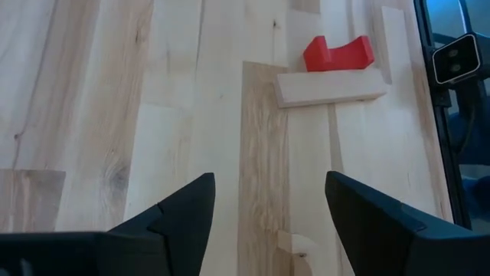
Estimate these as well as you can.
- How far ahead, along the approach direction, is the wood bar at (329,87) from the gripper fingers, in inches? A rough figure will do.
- 6 in
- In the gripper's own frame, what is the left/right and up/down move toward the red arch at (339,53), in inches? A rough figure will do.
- 3 in right, 2 in up
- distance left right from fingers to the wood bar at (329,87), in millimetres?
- 72 mm right
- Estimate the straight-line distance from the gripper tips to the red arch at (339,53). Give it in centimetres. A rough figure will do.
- 20 cm
